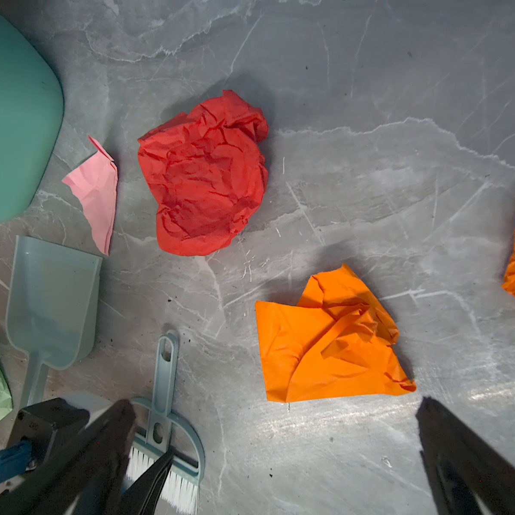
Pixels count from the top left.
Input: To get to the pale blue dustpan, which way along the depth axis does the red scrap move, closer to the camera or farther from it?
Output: farther
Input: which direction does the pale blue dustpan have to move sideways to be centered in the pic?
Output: right
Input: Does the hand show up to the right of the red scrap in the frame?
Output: yes
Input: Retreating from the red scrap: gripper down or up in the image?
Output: down
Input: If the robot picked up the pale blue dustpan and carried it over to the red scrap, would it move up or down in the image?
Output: up
